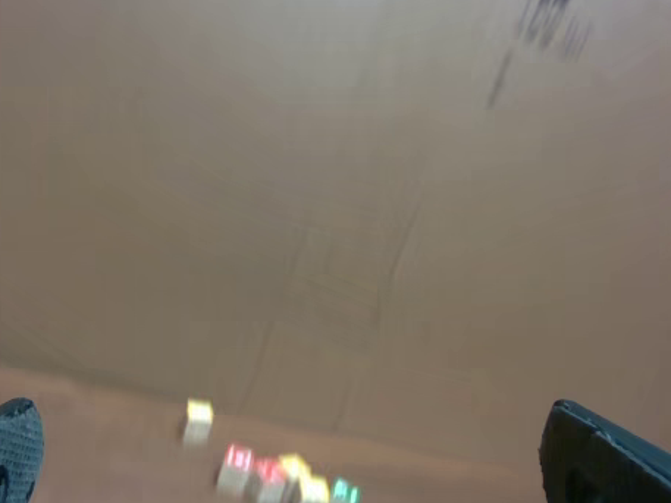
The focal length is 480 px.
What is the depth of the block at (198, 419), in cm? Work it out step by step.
True span ≈ 5.1 cm
Edge pixels: (193, 445), (202, 400)
Span in pixels = √((202 - 193)² + (445 - 400)²) = 46 px
Depth = focal length × true span / span in pixels = 480 × 5.1 / 46 = 53.2 cm
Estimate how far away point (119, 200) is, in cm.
58.4
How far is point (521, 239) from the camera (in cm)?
71.1
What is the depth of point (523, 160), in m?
0.682
